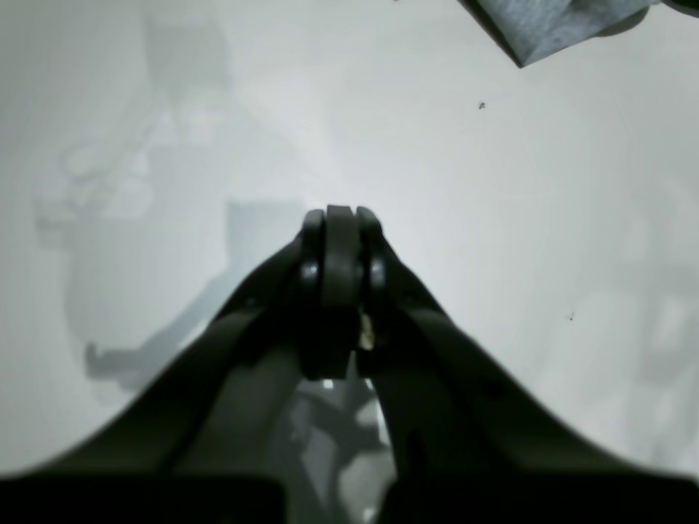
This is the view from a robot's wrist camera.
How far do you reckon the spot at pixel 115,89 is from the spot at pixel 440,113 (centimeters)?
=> 17 centimeters.
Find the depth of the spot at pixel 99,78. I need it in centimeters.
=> 20 centimeters.
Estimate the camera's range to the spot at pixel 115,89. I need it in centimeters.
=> 20 centimeters.
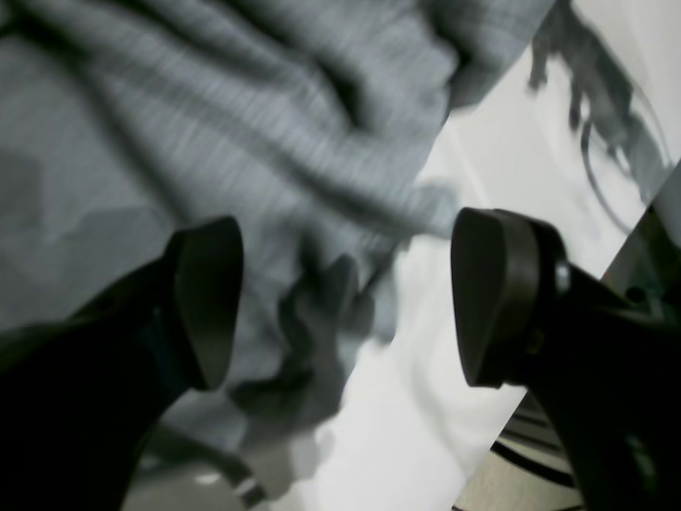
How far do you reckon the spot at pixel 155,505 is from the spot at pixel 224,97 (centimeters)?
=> 18 centimeters.
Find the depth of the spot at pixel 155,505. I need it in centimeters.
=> 18 centimeters.
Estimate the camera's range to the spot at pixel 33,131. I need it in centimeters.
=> 17 centimeters.
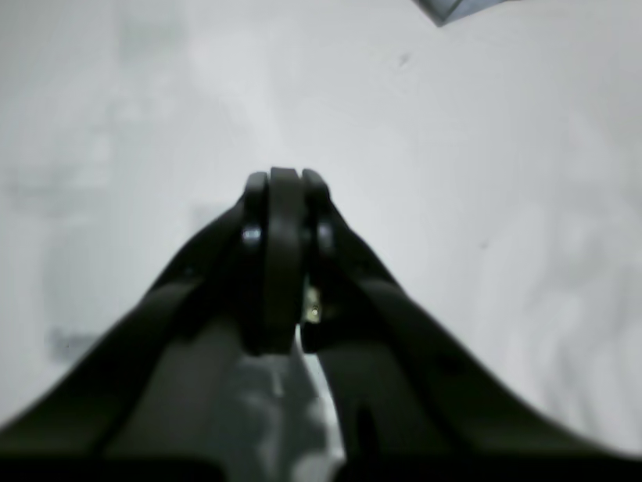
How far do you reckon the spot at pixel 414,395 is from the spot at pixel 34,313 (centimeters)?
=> 22 centimeters.
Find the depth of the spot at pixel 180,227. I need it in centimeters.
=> 22 centimeters.
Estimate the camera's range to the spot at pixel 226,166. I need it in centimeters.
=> 24 centimeters.
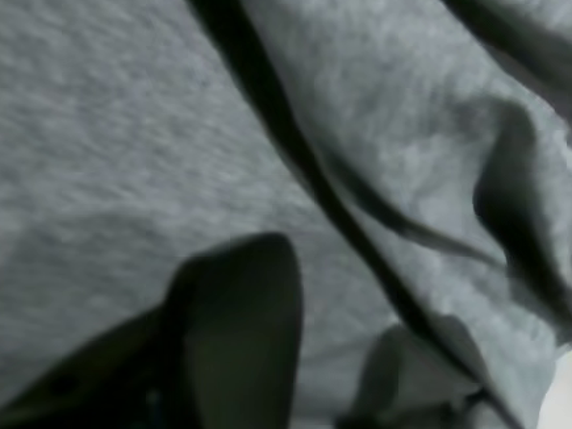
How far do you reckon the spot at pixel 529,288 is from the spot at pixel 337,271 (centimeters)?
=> 6 centimeters.
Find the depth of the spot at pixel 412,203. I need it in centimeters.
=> 20 centimeters.
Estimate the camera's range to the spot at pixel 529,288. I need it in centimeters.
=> 21 centimeters.
